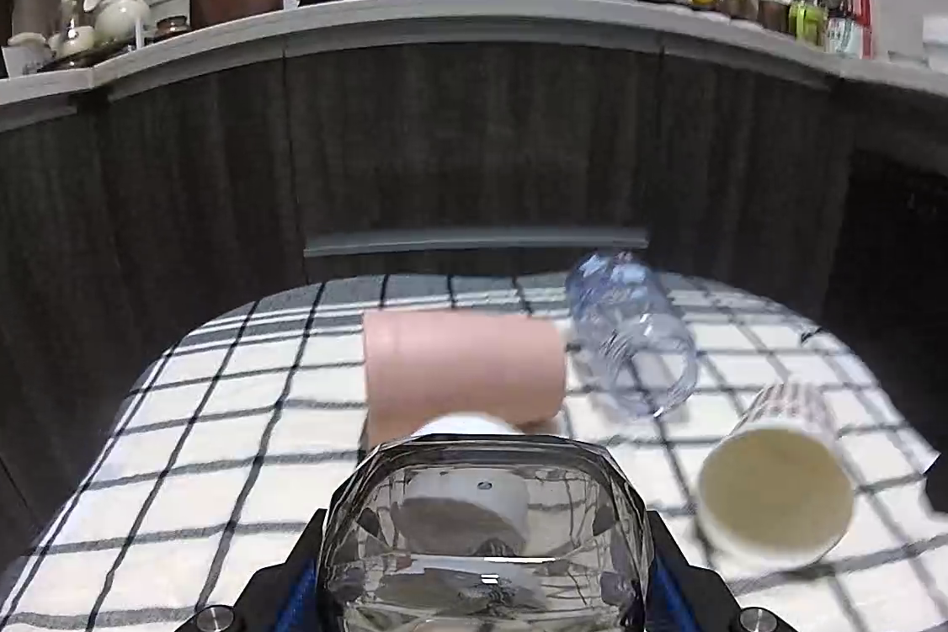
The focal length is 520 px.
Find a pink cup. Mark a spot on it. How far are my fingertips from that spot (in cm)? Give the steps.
Where the fingertips would meet: pixel (485, 522), depth ≈ 13.1 cm
Pink cup: pixel (433, 365), depth ≈ 25.1 cm
Ahead = object depth − fingertip depth = 25.1 − 13.1 = 12.0 cm
Right of the fingertips ≈ -2.6 cm
Down from the fingertips ≈ -4.6 cm
Distance = √(ahead² + right² + down²) = √(12.0² + (-2.6)² + (-4.6)²) = 13.1 cm
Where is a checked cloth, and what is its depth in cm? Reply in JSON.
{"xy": [241, 429], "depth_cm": 29.3}
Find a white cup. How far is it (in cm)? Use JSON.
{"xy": [774, 486], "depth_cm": 19.4}
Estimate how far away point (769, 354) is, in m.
0.371
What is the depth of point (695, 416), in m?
0.306
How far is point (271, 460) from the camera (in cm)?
26.9
